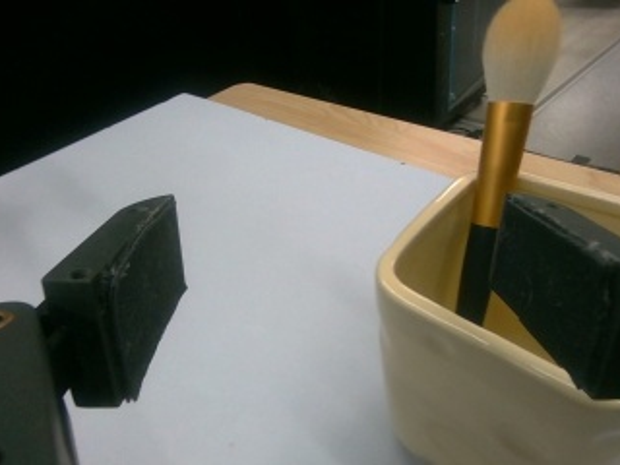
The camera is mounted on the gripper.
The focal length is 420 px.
Which of the makeup brush at column 504, row 146 and pixel column 462, row 41 is at the greater distance from the camera?
A: the makeup brush at column 504, row 146
B: pixel column 462, row 41
Answer:
B
Camera distance of pixel column 398, row 179?
A: 155.2cm
B: 37.3cm
C: 76.0cm
D: 18.3cm
Answer:
B
Check which of pixel column 20, row 316 and pixel column 464, row 326 is farther from the camera.
A: pixel column 20, row 316
B: pixel column 464, row 326
Answer:
B
Checking: how far is pixel column 194, row 130 from my camera right now?
A: 52.5cm
B: 27.2cm
Answer:
A
Pixel column 51, row 341 further away than pixel column 314, row 138?
A: Yes
B: No
Answer:
B
How far is pixel column 194, row 130 from the makeup brush at column 504, row 146?
A: 94.3cm
B: 43.8cm
Answer:
B
how far is pixel column 462, row 41 from pixel column 464, row 326 in real life
A: 172.6cm
B: 244.9cm
Answer:
A
